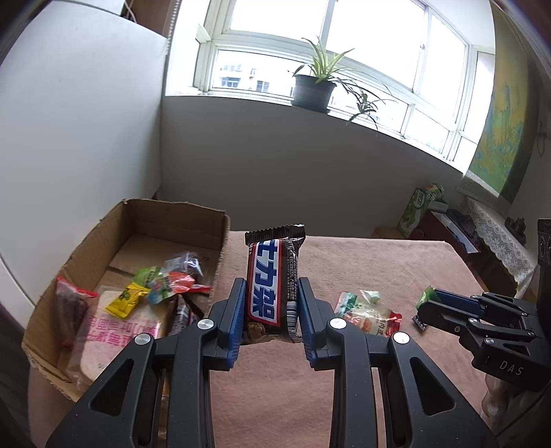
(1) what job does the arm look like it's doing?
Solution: It looks like it's sorting packets between the table and the box.
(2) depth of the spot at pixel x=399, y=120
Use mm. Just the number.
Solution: 1353
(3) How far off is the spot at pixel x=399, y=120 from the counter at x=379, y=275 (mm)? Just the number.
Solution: 1678
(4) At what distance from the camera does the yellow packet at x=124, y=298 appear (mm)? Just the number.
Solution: 153
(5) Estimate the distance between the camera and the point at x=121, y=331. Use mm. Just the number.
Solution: 126
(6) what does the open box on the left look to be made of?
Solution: It looks like brown cardboard.
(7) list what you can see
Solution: box, packets, gripper, table, potted plant, windows
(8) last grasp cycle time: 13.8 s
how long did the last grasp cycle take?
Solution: The last grasp cycle took 13.8 s.
